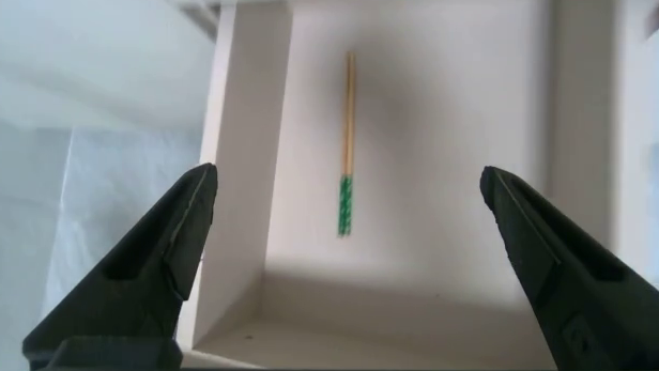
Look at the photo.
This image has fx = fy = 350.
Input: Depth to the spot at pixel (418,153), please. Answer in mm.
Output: That's 411 mm.
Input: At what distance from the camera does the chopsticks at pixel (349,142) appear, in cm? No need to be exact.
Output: Roughly 43 cm from the viewpoint.
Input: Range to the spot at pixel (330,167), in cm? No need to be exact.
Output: 44 cm, roughly.
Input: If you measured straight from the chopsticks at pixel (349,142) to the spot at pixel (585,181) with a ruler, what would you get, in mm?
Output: Close to 240 mm.
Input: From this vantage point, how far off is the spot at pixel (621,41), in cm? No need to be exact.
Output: It's roughly 26 cm from the lens.
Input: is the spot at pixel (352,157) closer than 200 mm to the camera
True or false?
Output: false
